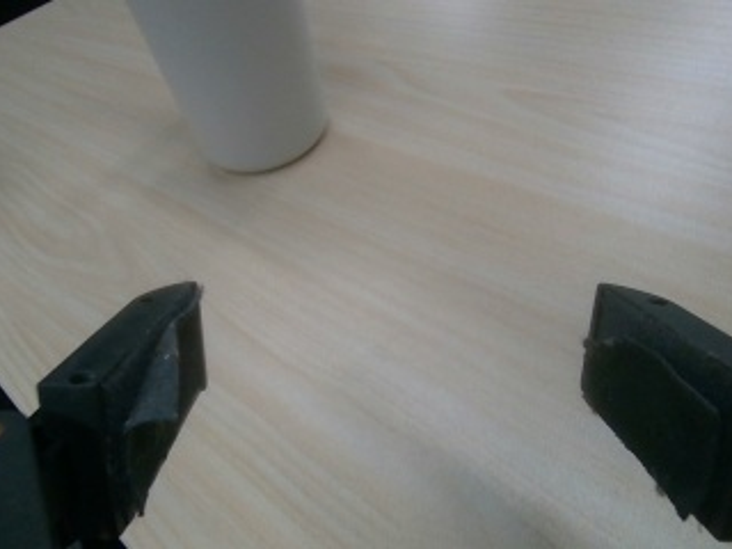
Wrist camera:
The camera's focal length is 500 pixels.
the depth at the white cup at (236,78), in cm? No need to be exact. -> The depth is 21 centimetres.
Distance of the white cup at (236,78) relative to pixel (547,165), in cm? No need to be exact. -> They're about 14 centimetres apart.
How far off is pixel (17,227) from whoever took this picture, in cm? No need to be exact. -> The depth is 26 centimetres.
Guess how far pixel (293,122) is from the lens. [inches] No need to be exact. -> Its depth is about 9 inches.
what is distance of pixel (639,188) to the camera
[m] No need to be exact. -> About 0.20 metres.
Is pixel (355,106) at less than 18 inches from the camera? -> yes
